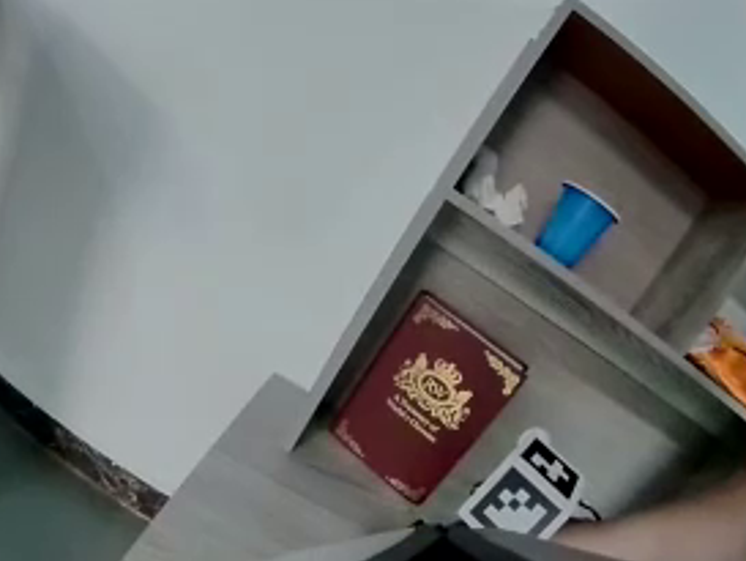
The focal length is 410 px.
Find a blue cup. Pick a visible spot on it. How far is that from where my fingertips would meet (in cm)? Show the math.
Where the fingertips would meet: at (466, 514), depth ≈ 11.0 cm
Blue cup: at (580, 220), depth ≈ 41.1 cm
Forward = object depth - fingertip depth = 41.1 - 11.0 = 30.1 cm
Right of the fingertips ≈ 14.1 cm
Down from the fingertips ≈ -16.2 cm
Total distance = √(forward² + right² + down²) = √(30.1² + 14.1² + (-16.2)²) = 37.0 cm
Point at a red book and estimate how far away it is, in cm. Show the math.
Pixel: (433, 398)
Edges: (371, 358), (476, 440)
Apparent size = √((476 - 371)² + (440 - 358)²) = 133 px
Physical size ≈ 16.3 cm
Distance = focal length × physical size / apparent size = 410 × 16.3 / 133 = 50.2 cm
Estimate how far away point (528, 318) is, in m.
0.548
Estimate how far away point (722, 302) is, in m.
0.401
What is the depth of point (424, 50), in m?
0.441
